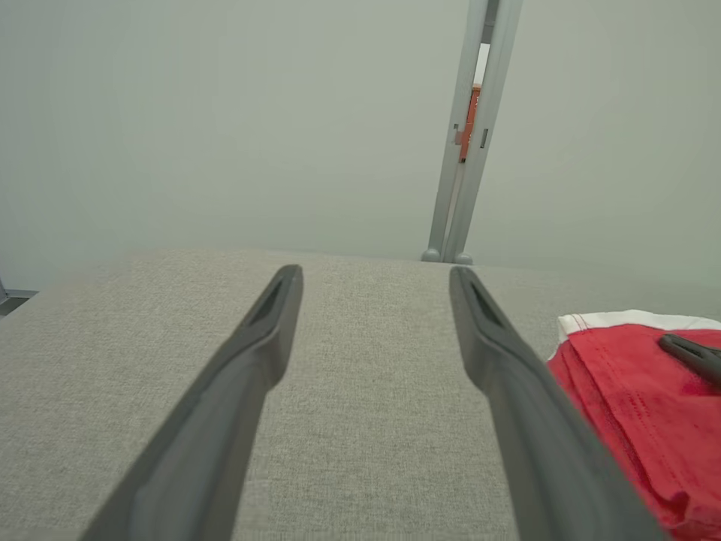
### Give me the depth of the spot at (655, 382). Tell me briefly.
Roughly 22.5 centimeters.

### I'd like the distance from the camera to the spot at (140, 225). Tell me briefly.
Somewhere near 79.0 centimeters.

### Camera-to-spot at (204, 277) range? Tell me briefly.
The depth is 40.7 centimeters.

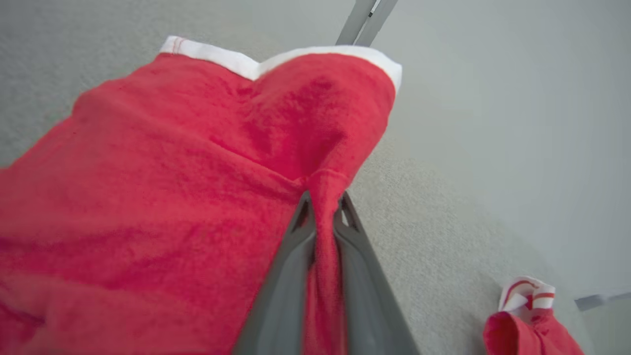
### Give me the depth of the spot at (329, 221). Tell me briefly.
Roughly 8.2 centimeters.

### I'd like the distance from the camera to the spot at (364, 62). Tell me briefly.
Somewhere near 10.4 centimeters.

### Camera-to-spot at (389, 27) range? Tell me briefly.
The depth is 53.0 centimeters.

